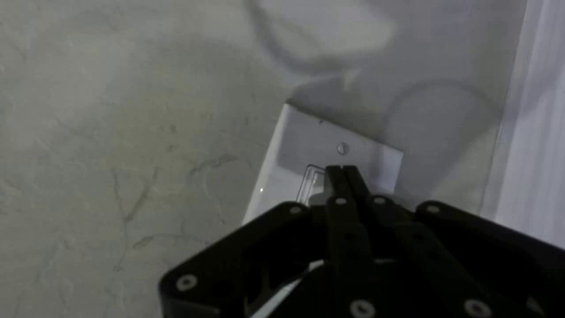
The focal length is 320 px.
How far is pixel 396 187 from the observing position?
7.73 inches

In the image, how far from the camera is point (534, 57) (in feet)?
0.738

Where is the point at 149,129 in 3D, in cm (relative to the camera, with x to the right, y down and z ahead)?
(-6.8, -1.6, 16.4)

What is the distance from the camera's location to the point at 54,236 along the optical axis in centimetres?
14.9

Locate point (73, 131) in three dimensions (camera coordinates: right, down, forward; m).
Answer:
(-0.101, -0.014, 0.155)

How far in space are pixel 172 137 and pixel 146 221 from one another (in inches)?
1.72

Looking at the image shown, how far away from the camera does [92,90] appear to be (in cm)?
15.9

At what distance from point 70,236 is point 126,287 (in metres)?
0.035

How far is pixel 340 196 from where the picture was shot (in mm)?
137

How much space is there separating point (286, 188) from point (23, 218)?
0.402 feet

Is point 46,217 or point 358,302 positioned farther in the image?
point 46,217

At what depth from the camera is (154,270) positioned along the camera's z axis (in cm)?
15.9

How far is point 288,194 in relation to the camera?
17.4 centimetres

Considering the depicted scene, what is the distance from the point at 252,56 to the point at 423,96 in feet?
0.363

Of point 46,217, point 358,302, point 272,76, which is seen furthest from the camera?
point 272,76

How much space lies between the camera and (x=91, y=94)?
159mm

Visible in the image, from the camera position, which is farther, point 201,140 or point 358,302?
point 201,140

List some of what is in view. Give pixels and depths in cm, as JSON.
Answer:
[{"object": "switch", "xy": [288, 179], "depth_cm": 17.5}]
